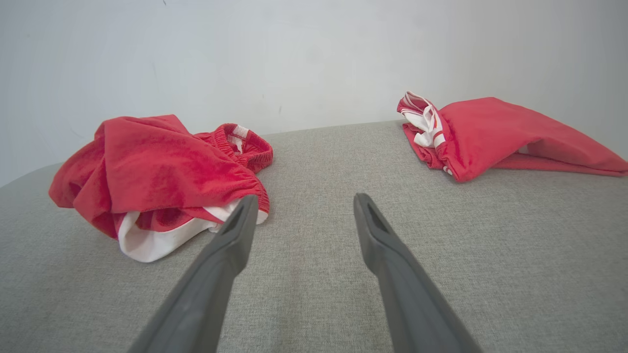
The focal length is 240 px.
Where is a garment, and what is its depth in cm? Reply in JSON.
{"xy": [155, 182], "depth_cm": 18.5}
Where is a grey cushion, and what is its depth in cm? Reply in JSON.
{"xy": [513, 236], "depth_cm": 18.1}
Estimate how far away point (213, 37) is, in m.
0.494
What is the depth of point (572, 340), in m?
0.125
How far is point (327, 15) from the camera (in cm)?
46.4
